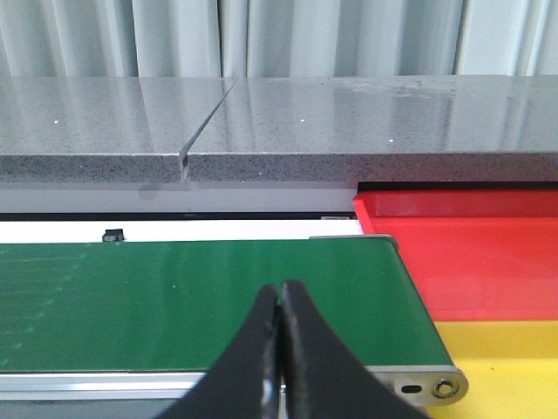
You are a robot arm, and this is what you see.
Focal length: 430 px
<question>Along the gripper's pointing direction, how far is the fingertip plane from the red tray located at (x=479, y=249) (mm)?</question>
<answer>334 mm</answer>
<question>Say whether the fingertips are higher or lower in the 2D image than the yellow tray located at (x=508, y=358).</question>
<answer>Higher</answer>
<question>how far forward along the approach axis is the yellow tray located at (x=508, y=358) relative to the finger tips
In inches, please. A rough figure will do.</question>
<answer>7 in</answer>
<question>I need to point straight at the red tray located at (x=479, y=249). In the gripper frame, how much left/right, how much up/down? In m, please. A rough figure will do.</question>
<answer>Right 0.23 m, down 0.15 m</answer>
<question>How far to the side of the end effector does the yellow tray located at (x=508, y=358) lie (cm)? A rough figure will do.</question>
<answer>Right 18 cm</answer>
